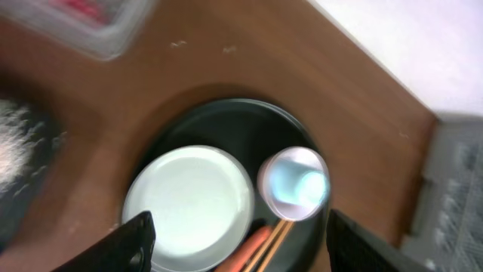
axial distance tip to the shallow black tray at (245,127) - 12.1in.
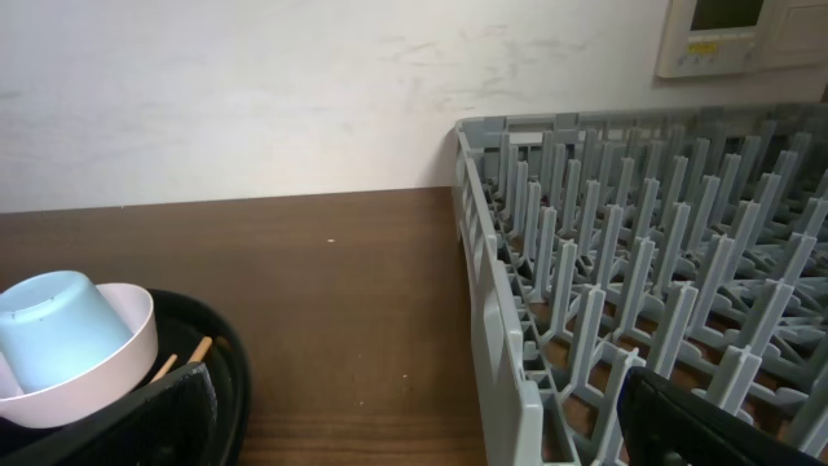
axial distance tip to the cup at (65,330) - 6.2in.
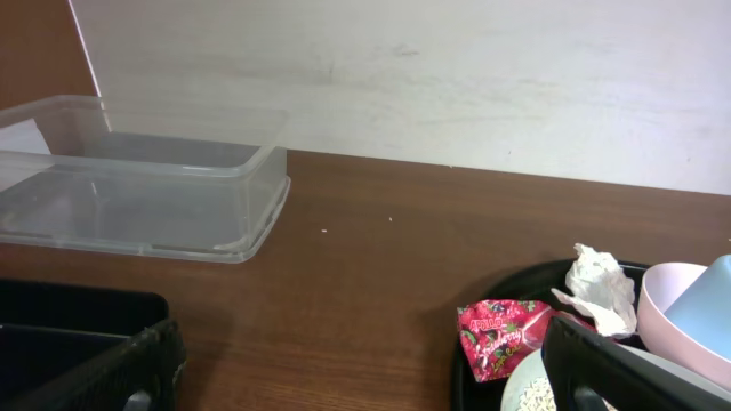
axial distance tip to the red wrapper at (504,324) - 6.2in.
